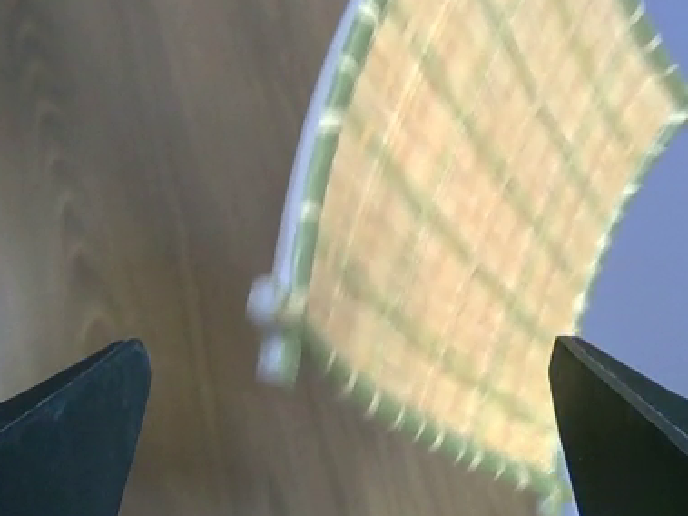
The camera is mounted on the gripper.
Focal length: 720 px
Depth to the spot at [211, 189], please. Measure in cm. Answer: 42.7 cm
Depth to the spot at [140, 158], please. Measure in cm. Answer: 40.4 cm
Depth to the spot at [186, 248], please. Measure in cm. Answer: 40.8 cm
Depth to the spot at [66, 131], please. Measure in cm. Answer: 38.4 cm
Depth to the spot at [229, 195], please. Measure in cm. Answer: 43.4 cm
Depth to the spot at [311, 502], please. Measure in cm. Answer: 41.5 cm
